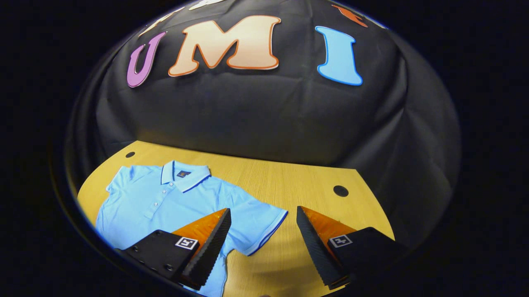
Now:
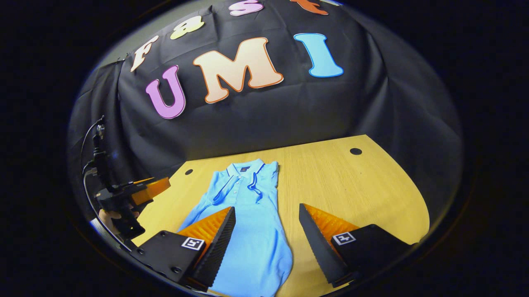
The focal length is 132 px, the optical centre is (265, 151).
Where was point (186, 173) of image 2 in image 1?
[127, 155]
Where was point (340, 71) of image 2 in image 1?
[359, 81]
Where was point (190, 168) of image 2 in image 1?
[133, 150]
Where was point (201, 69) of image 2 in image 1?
[185, 37]
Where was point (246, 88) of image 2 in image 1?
[222, 65]
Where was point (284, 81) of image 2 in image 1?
[278, 68]
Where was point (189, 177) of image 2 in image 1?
[127, 161]
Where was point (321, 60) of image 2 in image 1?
[339, 61]
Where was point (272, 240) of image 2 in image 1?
out of view
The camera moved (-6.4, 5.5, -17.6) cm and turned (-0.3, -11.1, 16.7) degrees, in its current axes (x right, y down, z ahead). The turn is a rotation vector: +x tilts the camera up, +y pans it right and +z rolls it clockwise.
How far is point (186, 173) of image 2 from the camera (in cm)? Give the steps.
In image 1: (127, 155)
Lens distortion: too large to triangulate
Estimated depth ~ 62.4 cm
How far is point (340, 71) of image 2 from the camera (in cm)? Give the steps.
In image 1: (359, 81)
Lens distortion: too large to triangulate
Estimated depth ~ 43.0 cm
